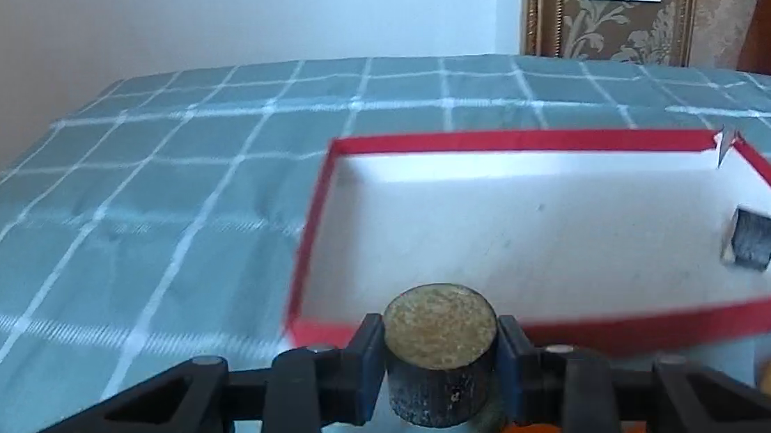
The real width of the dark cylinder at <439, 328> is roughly 0.026 m.
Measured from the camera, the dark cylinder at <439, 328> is 0.129 m away.
